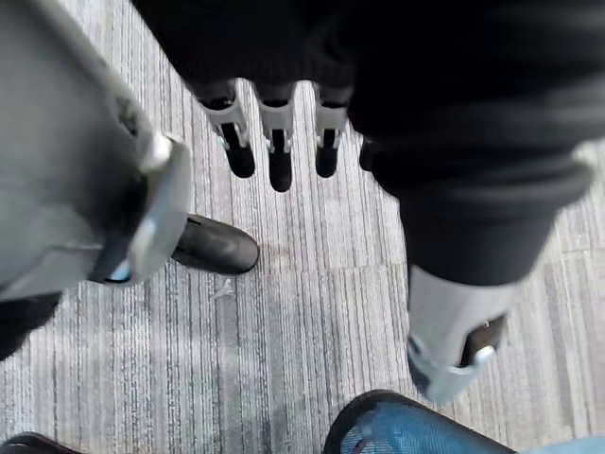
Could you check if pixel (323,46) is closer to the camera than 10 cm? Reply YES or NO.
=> YES
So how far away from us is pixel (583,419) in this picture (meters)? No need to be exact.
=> around 0.53 m
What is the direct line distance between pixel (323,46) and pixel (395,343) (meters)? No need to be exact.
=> around 0.44 m
